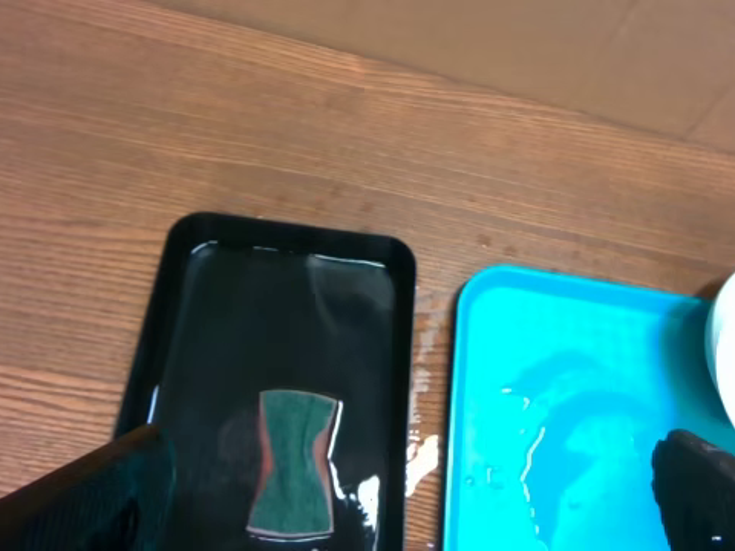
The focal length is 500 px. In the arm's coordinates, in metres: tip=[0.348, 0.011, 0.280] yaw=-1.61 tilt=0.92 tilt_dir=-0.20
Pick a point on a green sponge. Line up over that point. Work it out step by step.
Green sponge: at (291, 485)
Spot straight below the gripper: (328, 495)
Error right in the image ≈ -0.025 m
Error up in the image ≈ 0.005 m
Image right, in the arm's axes = (cos(yaw), sin(yaw)) = (cos(-1.61), sin(-1.61)) = (-0.039, -0.999)
Image up, in the arm's axes = (-sin(yaw), cos(yaw)) = (0.999, -0.039)
Move = error right × image right + error up × image up = -0.025 × (-0.039, -0.999) + 0.005 × (0.999, -0.039) = (0.006, 0.025) m
New position = tip + move = (0.348, 0.011) + (0.006, 0.025) = (0.354, 0.036) m
Length of the move = √(0.006² + 0.025²) = 0.026 m
Lined up to begin with (within 0.02 m)? 0.026 ≥ 0.02, so no
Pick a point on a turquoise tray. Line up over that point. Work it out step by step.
Turquoise tray: at (567, 458)
Spot straight below the gripper: (328, 495)
Error right in the image ≈ 0.186 m
Error up in the image ≈ 0.030 m
Image right, in the arm's axes = (cos(yaw), sin(yaw)) = (cos(-1.61), sin(-1.61)) = (-0.039, -0.999)
Image up, in the arm's axes = (-sin(yaw), cos(yaw)) = (0.999, -0.039)
Move = error right × image right + error up × image up = 0.186 × (-0.039, -0.999) + 0.030 × (0.999, -0.039) = (0.023, -0.187) m
New position = tip + move = (0.348, 0.011) + (0.023, -0.187) = (0.371, -0.176) m
Length of the move = √(0.023² + (-0.187)²) = 0.188 m
Lined up to begin with (within 0.02 m)? 0.188 ≥ 0.02, so no
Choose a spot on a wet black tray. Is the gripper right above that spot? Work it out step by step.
Wet black tray: at (175, 291)
Spot straight below the gripper: (328, 495)
Error right in the image ≈ -0.129 m
Error up in the image ≈ 0.141 m
Image right, in the arm's axes = (cos(yaw), sin(yaw)) = (cos(-1.61), sin(-1.61)) = (-0.039, -0.999)
Image up, in the arm's axes = (-sin(yaw), cos(yaw)) = (0.999, -0.039)
Move = error right × image right + error up × image up = -0.129 × (-0.039, -0.999) + 0.141 × (0.999, -0.039) = (0.146, 0.123) m
New position = tip + move = (0.348, 0.011) + (0.146, 0.123) = (0.494, 0.134) m
Length of the move = √(0.146² + 0.123²) = 0.191 m
Lined up (within 0.02 m)? 0.191 ≥ 0.02, so no
